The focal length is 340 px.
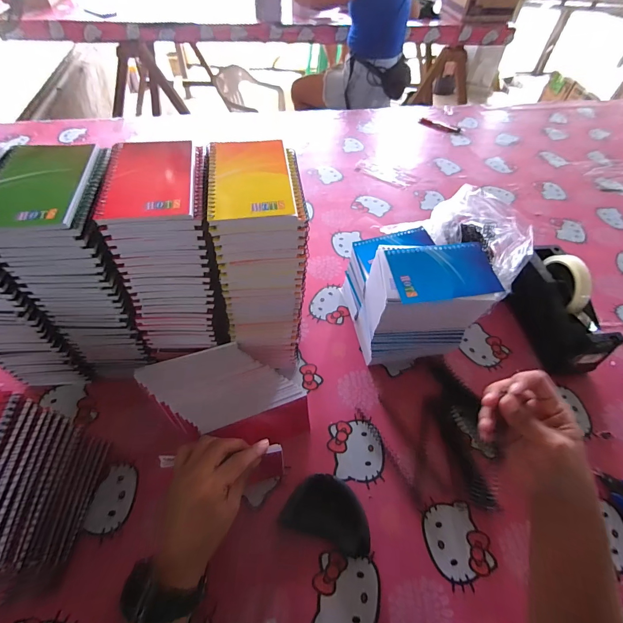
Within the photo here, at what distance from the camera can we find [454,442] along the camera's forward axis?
1.523 ft

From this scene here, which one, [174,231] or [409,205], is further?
[409,205]

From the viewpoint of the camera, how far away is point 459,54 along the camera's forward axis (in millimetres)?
1794

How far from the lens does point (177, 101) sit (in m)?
1.818

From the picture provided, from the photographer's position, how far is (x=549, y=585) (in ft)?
1.004

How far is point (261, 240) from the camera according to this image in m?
0.333

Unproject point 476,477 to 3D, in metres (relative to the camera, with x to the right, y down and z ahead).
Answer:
(0.215, 0.216, 0.442)

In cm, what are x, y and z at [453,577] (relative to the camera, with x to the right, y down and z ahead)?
(16.1, 30.2, 38.4)

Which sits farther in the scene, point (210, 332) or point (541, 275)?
point (541, 275)

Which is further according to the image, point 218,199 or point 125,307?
point 125,307

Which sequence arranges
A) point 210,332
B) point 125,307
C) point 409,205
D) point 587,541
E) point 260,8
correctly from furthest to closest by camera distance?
point 260,8 → point 409,205 → point 210,332 → point 125,307 → point 587,541

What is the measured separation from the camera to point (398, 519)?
41.8 centimetres

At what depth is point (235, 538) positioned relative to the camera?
15.58 inches

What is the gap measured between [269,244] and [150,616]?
34.4cm

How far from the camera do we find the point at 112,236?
0.310m

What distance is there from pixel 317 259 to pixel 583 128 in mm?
1031

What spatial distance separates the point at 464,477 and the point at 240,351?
0.337 m

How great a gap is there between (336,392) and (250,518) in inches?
7.76

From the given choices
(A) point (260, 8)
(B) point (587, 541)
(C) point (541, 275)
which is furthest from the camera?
(A) point (260, 8)

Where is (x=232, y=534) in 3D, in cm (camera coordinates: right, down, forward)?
(-9.3, 26.2, 39.8)

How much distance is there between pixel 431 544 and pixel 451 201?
509 mm

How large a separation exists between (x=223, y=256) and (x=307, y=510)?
0.316 metres

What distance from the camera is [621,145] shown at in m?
0.984
